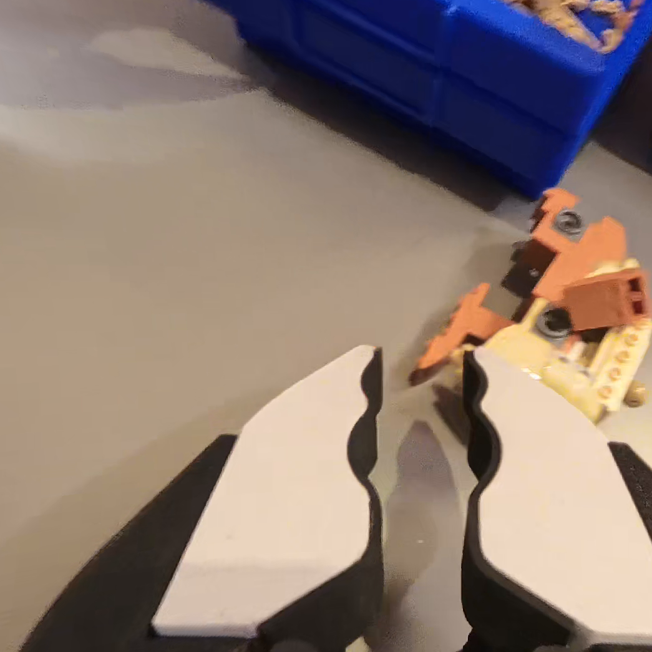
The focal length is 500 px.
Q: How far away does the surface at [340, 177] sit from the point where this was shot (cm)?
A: Approximately 25.5 cm.
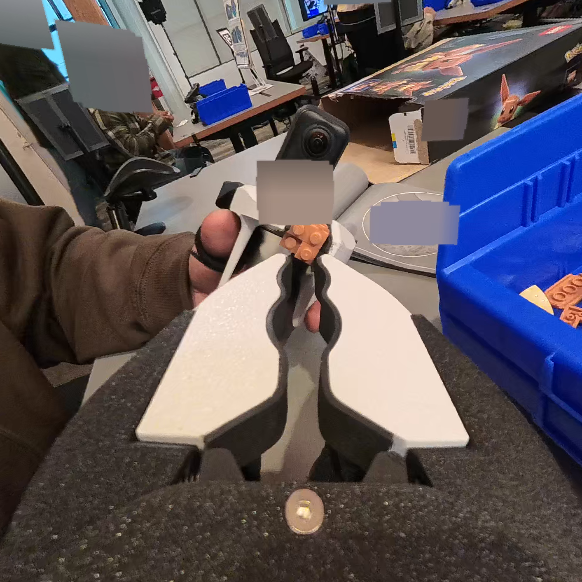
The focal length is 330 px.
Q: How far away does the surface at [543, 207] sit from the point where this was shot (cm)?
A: Approximately 16.7 cm.
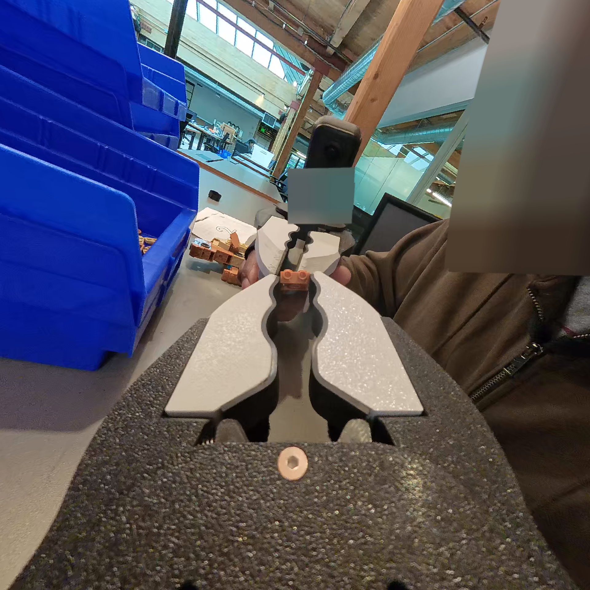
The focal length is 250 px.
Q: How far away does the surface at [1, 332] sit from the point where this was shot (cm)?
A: Approximately 13.7 cm.
